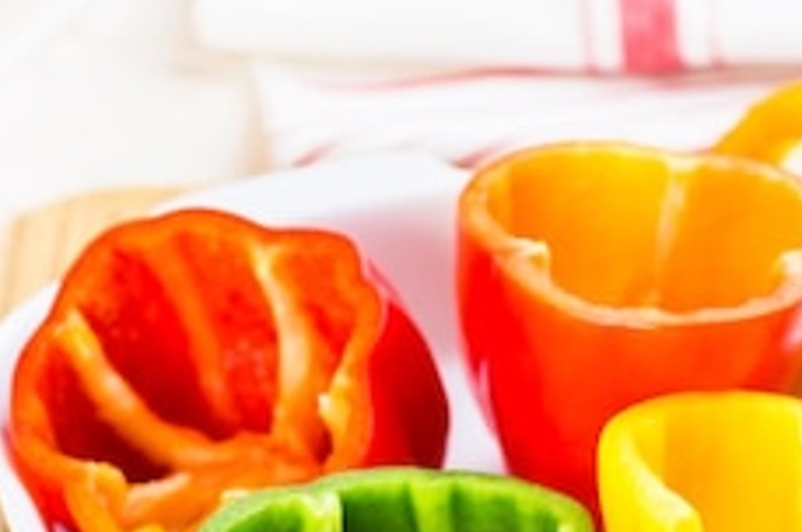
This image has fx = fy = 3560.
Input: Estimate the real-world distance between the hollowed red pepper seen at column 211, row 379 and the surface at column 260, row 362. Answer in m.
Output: 0.012 meters
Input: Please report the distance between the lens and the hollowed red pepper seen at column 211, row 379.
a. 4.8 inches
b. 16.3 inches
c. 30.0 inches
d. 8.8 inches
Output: c
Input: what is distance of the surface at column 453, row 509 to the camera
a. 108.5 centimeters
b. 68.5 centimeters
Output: b
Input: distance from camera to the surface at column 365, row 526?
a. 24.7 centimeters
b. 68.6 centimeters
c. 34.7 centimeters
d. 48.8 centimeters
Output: b
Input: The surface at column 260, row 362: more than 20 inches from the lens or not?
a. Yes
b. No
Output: a
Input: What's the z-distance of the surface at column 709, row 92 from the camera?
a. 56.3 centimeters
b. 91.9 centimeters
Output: b
